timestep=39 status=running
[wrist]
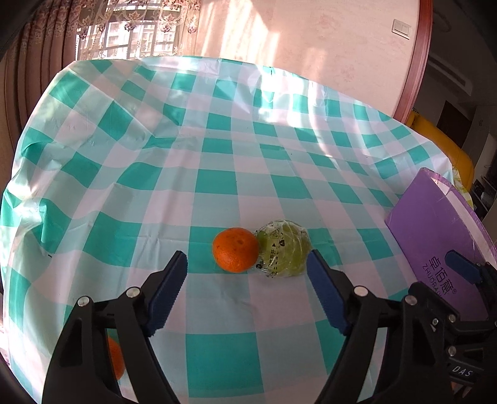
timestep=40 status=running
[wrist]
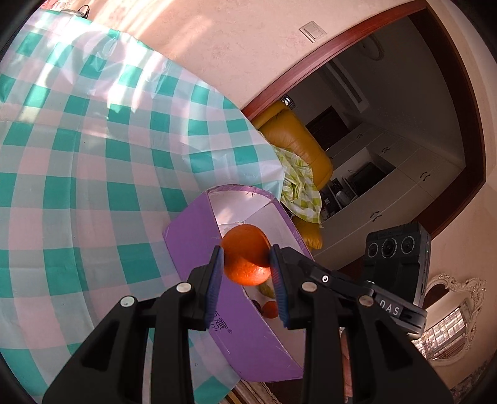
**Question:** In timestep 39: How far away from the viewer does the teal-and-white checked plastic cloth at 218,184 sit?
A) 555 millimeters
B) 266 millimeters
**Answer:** B

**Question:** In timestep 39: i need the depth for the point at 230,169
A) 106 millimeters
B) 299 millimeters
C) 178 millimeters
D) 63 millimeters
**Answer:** B

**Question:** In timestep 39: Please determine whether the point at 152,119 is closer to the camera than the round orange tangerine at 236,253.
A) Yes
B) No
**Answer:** B

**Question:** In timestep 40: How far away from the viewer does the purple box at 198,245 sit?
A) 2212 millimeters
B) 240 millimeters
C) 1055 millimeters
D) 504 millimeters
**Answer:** B

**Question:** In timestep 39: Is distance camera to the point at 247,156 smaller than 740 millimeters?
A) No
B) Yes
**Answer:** B

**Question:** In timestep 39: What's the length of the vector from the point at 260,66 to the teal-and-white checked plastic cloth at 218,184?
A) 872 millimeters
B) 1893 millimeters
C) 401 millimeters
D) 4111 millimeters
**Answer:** C

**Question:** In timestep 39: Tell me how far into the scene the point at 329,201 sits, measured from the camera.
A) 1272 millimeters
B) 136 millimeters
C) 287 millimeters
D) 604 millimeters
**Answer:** C

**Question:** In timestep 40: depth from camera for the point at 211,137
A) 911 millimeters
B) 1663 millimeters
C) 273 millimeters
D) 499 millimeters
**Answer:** D

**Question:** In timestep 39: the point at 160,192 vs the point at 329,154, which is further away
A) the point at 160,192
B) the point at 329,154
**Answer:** B

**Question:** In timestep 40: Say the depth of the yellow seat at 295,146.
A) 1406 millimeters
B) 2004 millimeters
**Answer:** A

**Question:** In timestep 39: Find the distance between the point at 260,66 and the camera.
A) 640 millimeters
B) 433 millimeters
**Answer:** B

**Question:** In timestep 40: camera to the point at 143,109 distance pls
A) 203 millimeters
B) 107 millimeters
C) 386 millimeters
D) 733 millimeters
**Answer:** C

